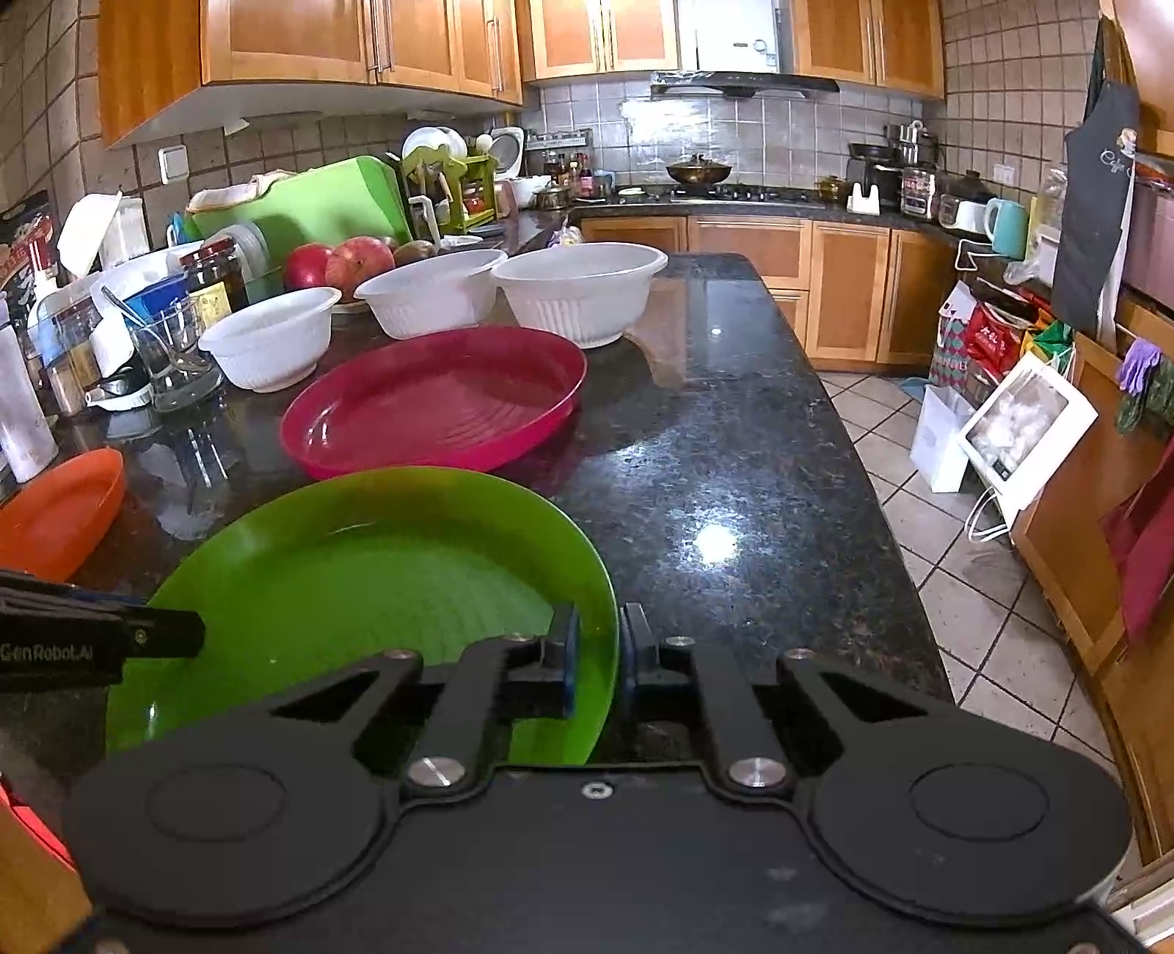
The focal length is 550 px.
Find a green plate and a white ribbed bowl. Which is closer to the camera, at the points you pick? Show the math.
Green plate: pixel (434, 561), depth ≈ 18.7 cm
White ribbed bowl: pixel (580, 293), depth ≈ 32.9 cm
Depths: 18.7 < 32.9
Answer: green plate
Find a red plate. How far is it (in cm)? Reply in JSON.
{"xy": [470, 398], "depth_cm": 31.9}
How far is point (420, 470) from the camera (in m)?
0.203
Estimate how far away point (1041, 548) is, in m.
1.238
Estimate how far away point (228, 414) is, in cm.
35.5
